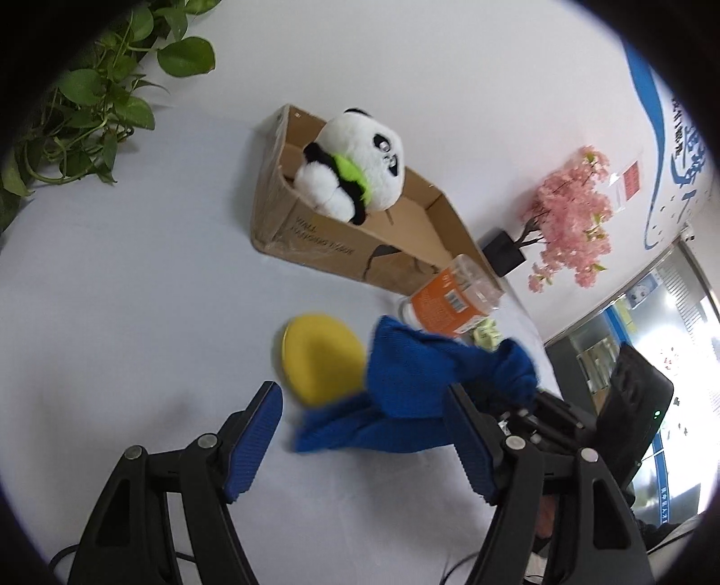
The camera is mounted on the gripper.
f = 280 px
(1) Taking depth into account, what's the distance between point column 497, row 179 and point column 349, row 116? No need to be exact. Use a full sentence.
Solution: The Euclidean distance from point column 497, row 179 to point column 349, row 116 measures 0.54 m.
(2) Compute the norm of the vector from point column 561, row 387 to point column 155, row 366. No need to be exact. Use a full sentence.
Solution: Measured point to point, point column 561, row 387 and point column 155, row 366 are 2.85 m apart.
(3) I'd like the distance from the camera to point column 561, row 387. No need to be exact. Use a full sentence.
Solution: The camera is separated from point column 561, row 387 by 2.03 m.
